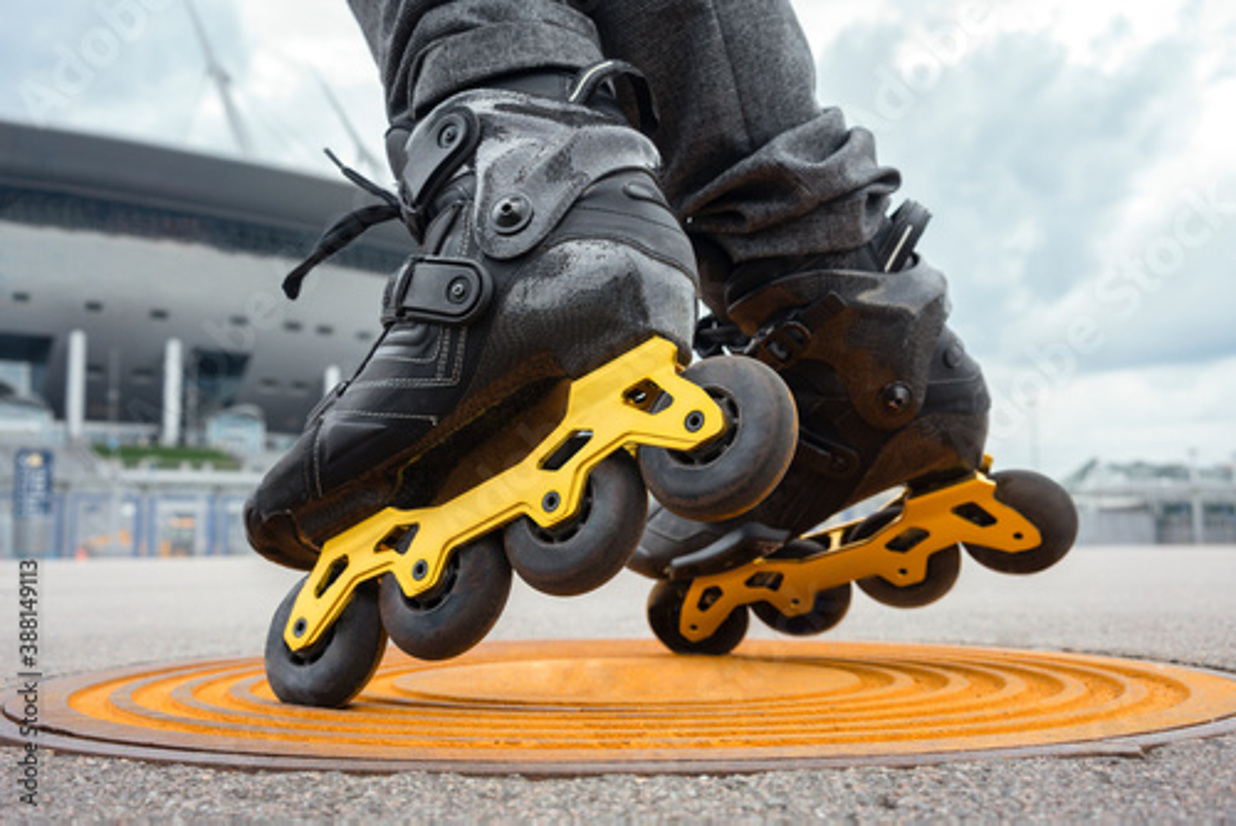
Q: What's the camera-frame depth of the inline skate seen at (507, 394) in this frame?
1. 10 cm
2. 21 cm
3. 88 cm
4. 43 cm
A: 3
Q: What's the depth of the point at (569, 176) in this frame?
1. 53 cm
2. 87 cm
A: 2
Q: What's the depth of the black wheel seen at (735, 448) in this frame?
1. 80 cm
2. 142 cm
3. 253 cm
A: 1
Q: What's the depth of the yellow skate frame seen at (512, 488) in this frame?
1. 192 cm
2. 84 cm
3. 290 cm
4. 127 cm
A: 2
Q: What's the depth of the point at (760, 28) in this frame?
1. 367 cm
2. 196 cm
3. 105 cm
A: 3
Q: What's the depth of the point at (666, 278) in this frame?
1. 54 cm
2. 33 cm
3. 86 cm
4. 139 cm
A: 3
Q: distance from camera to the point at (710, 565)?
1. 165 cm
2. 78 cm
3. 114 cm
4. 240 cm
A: 3
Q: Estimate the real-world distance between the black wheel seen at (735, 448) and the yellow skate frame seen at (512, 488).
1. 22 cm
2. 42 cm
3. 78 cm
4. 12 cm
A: 4
